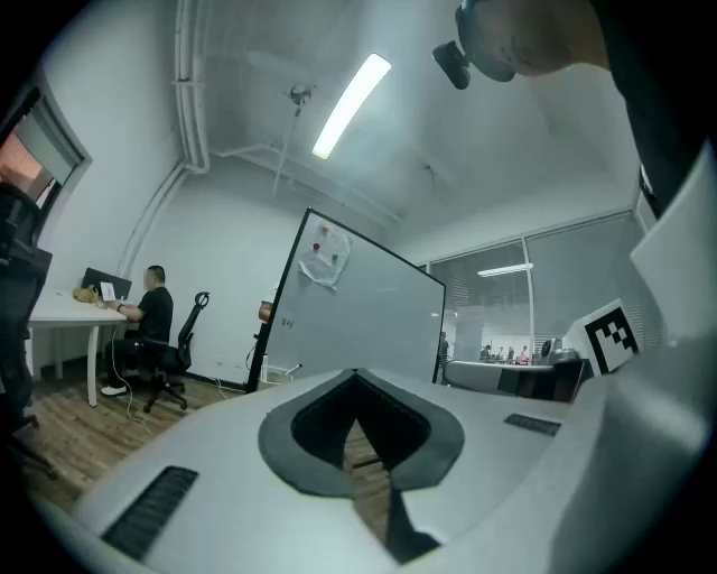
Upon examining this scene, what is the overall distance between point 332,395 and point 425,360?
1.18 metres

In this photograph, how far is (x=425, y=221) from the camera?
2.70m

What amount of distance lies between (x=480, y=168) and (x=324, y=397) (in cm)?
303.6

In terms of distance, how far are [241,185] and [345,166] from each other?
1653mm

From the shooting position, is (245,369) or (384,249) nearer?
(384,249)

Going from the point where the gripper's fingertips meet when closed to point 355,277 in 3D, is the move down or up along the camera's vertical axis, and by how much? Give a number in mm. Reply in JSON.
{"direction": "up", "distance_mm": 100}

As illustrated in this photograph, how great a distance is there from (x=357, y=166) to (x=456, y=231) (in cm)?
181.8

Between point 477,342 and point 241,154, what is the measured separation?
4.10 meters

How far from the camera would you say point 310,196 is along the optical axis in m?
2.66

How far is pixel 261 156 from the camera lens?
2107mm

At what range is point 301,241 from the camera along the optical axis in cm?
69.3

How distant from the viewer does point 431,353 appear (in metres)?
1.10

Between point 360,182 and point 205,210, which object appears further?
point 360,182

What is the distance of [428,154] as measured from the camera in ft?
6.10

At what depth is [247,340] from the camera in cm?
198.4

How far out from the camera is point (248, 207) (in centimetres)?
210.8

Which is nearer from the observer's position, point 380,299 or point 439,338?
point 380,299

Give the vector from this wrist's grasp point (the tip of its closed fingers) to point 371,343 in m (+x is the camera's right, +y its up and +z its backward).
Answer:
(0.075, -0.238, -0.731)

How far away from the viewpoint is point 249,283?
2070mm

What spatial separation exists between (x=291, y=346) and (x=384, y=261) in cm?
63.6

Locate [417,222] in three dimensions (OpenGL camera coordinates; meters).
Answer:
(1.120, 1.164, -2.842)

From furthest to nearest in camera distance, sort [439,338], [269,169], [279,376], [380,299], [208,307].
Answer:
[269,169]
[208,307]
[439,338]
[380,299]
[279,376]

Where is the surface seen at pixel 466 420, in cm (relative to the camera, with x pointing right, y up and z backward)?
(4.3, -5.2, -4.8)

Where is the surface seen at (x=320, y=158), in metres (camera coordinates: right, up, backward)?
(-0.541, 2.036, -2.279)

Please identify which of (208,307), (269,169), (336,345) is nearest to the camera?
(336,345)

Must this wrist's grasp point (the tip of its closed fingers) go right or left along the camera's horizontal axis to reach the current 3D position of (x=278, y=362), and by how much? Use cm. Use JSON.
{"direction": "left", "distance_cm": 31.1}

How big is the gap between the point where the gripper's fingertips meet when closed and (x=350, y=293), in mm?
688
